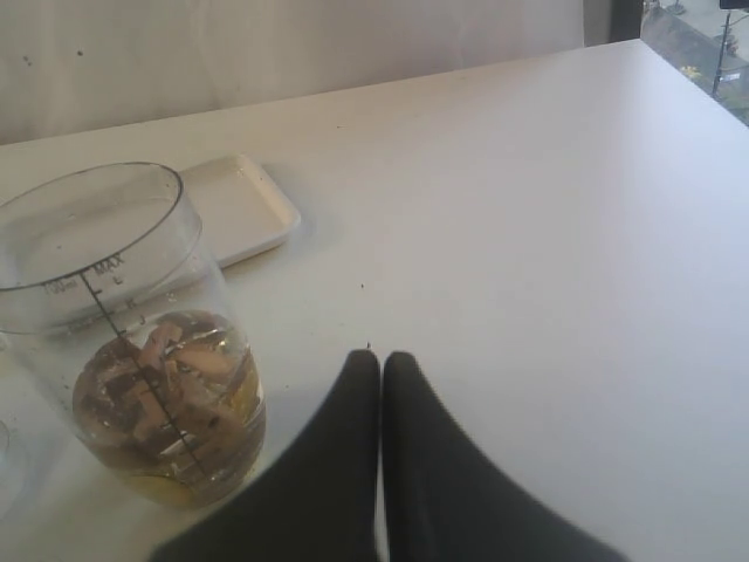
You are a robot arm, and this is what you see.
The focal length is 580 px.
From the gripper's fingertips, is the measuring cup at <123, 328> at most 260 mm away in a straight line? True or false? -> true
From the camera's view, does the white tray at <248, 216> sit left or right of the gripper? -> left
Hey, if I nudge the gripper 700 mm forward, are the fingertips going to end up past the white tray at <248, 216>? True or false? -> true
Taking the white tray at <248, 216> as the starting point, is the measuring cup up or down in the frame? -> down
